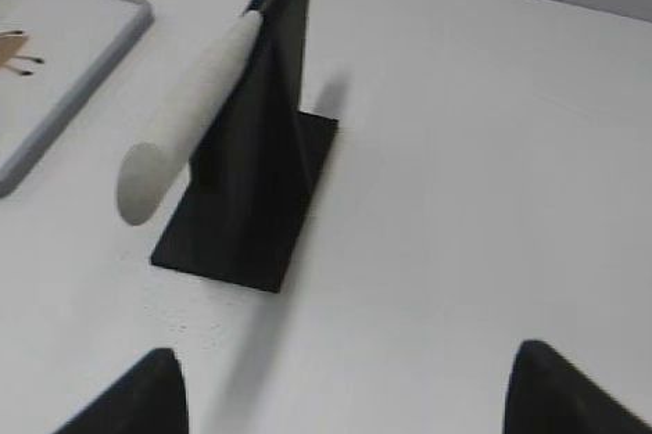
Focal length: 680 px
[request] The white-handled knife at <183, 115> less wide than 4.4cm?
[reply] Yep
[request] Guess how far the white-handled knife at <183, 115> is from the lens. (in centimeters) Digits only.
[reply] 26.8
